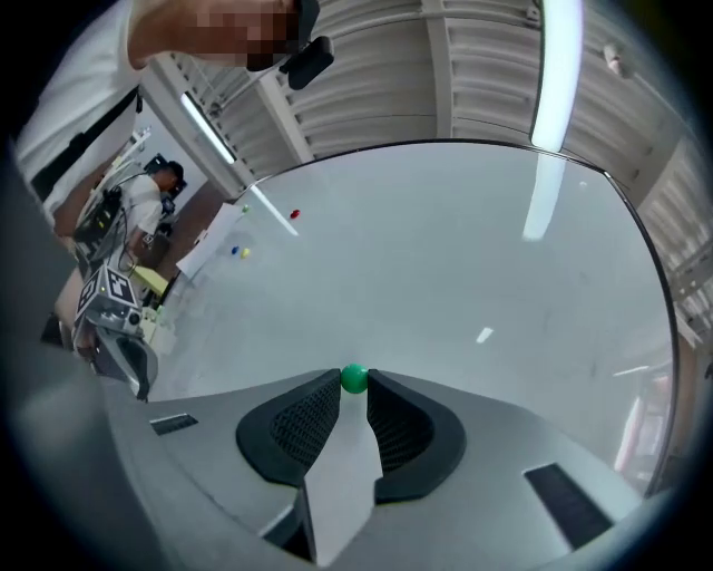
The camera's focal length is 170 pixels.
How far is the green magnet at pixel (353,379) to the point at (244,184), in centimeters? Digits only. 366.7
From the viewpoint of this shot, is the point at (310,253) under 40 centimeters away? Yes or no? yes
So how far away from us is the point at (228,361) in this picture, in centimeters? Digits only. 17.1
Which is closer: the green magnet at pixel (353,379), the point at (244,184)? green magnet at pixel (353,379)
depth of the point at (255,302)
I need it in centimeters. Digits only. 20.4
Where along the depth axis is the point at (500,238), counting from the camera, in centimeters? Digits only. 13.1
